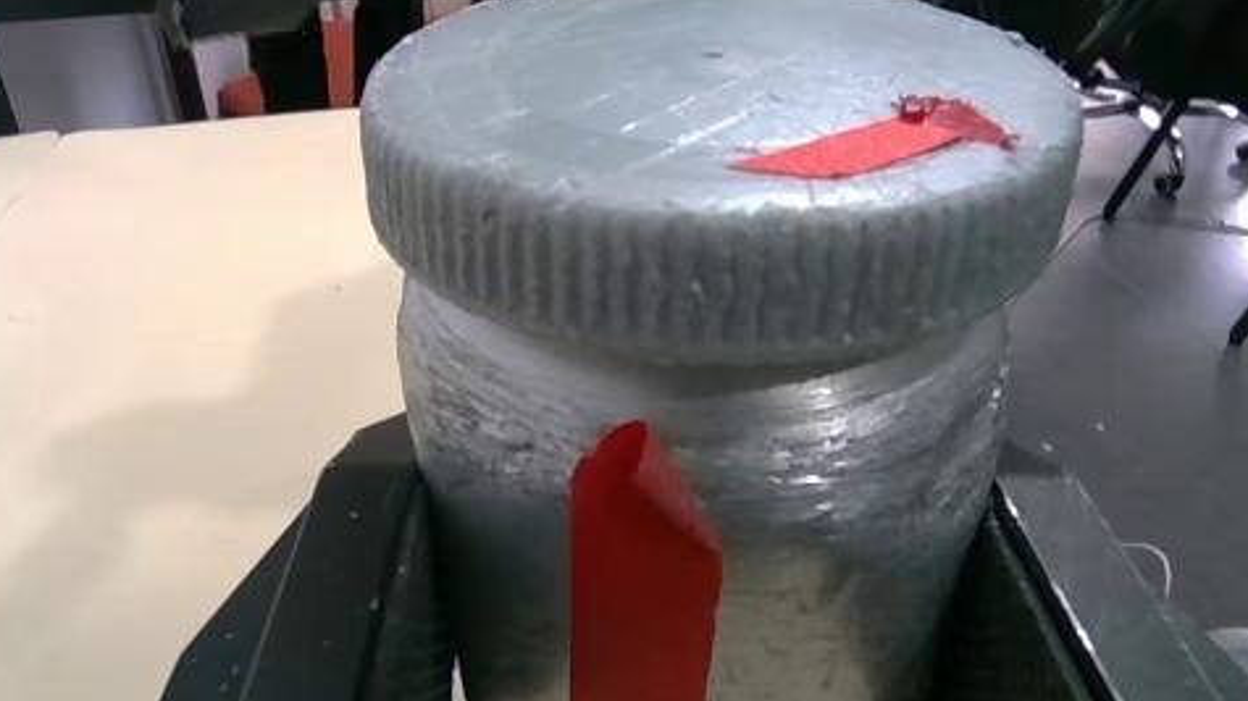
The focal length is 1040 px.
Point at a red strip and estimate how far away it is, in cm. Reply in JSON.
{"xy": [645, 550], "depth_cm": 6.2}
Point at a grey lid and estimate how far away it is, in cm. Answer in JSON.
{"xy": [558, 132], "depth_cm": 6.3}
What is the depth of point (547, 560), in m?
0.07
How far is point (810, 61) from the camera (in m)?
0.07
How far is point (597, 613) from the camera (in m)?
0.07
